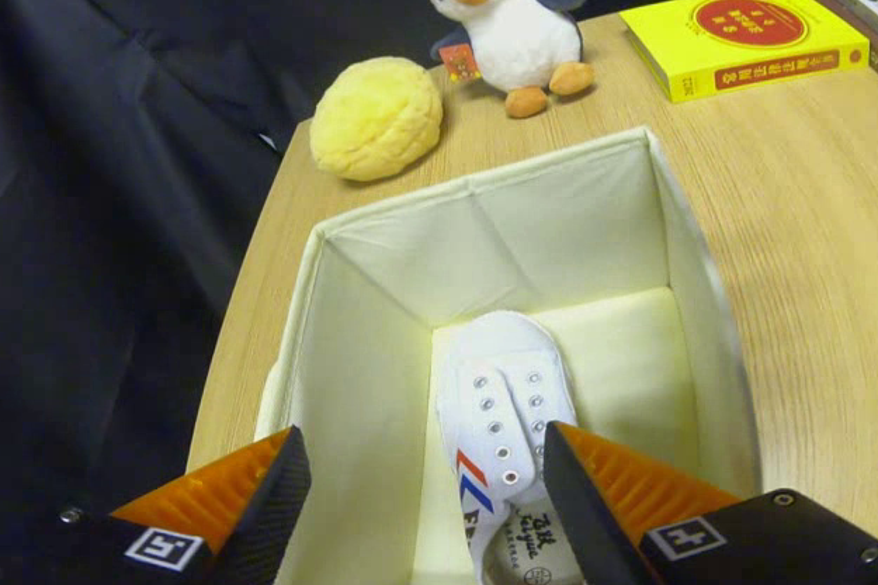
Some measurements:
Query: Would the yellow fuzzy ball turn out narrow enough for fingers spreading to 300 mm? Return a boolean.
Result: True
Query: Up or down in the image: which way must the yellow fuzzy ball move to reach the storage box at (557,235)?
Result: Down
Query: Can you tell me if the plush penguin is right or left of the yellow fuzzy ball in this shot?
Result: Right
